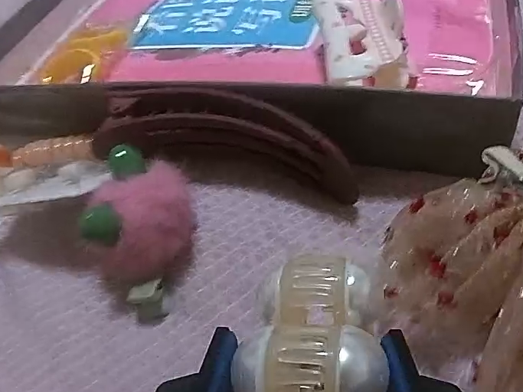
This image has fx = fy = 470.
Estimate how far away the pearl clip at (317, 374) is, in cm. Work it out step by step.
Real size ≈ 3.6 cm
Endpoints: (231, 374), (388, 374)
Size in the image = 388 − 231 = 157 px
Distance = focal length × real size / size in the image = 470 × 3.6 / 157 = 10.8 cm
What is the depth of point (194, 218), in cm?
15.7
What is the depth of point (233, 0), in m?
0.268
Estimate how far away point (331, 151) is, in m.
0.151
